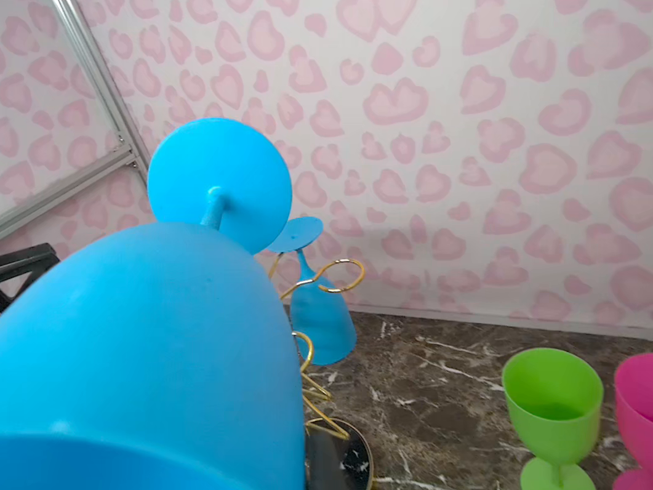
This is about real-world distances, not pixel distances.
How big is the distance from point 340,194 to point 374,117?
0.512 ft

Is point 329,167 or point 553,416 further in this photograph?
point 329,167

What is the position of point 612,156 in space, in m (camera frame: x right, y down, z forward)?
(0.368, -0.109, 0.557)

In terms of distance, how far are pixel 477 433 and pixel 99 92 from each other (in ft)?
2.965

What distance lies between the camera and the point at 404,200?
71.8 cm

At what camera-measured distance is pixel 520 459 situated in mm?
544

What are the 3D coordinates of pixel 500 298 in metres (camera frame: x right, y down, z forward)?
(0.296, 0.083, 0.739)

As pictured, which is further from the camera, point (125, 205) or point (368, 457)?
point (125, 205)

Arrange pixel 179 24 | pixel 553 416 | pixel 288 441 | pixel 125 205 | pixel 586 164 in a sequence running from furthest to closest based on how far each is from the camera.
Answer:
pixel 125 205, pixel 179 24, pixel 586 164, pixel 553 416, pixel 288 441

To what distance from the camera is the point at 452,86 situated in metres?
0.590

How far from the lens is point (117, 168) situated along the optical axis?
34.69 inches

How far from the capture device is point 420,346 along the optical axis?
730mm

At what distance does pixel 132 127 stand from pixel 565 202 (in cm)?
84.0

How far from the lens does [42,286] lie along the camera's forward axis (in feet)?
0.256

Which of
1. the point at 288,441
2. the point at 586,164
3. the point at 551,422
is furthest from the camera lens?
the point at 586,164

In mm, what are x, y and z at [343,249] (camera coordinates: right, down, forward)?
(31, 7, 832)

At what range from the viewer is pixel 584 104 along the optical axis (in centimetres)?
53.8

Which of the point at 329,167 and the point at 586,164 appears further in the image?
the point at 329,167

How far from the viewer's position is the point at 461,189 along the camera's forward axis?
66.5 centimetres

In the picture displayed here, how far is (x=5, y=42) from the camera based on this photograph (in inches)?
27.10

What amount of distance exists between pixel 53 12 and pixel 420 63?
2.348ft

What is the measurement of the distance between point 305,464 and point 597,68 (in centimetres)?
59.4

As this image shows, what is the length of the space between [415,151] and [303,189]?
23.0 centimetres
